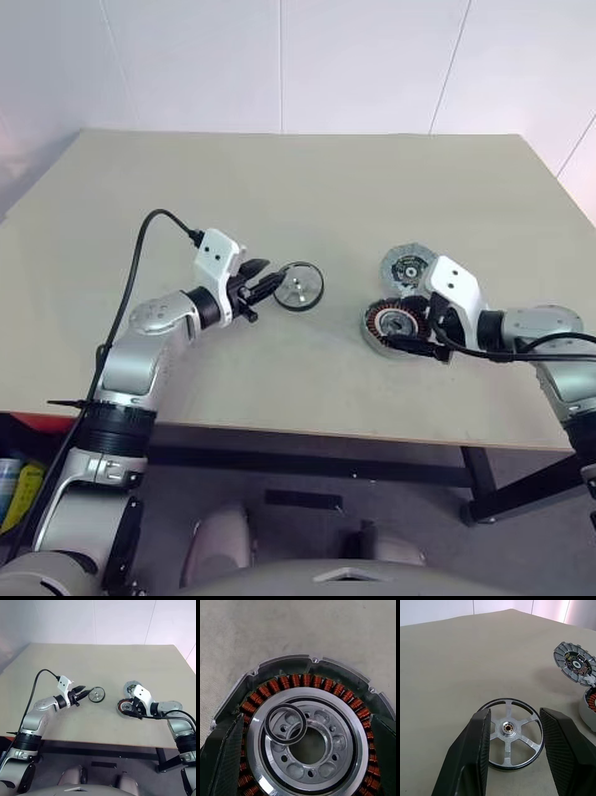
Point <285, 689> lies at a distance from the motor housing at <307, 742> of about 2.9 cm.
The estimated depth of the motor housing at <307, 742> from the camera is 12.0 cm.
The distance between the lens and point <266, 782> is 10.8 cm.
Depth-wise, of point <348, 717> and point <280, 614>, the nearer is point <348, 717>.
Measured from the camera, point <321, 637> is 17.4 cm away.
